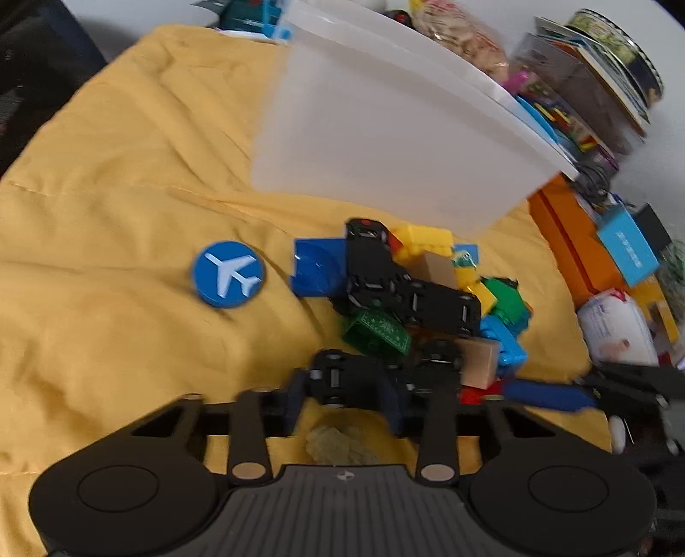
### The blue round airplane disc at column 228, row 274 to point column 304, row 84, how far in inches? A rough figure will do.
Just about 4 in.

### The black toy car at column 343, row 377 to the translucent white bin at column 385, row 142, how far in inches? A rough figure will do.
Just about 6 in.

### The yellow cloth at column 129, row 172 to point column 363, row 158, how far in inches? A rough figure will do.
Just about 6 in.

### Point column 379, row 388 to point column 495, row 213, how far in inches? A rough figure will do.
Just about 9 in.

### Point column 209, row 134 to point column 296, row 43, how far in inches? A rough figure will do.
Just about 5 in.

### Depth to the blue round airplane disc at column 228, row 274, please. (in inches) A rough figure will do.
Maybe 6 in.

### Report the depth value at the black toy car at column 343, row 377. (in inches) A rough figure will do.
The depth is 5 in.

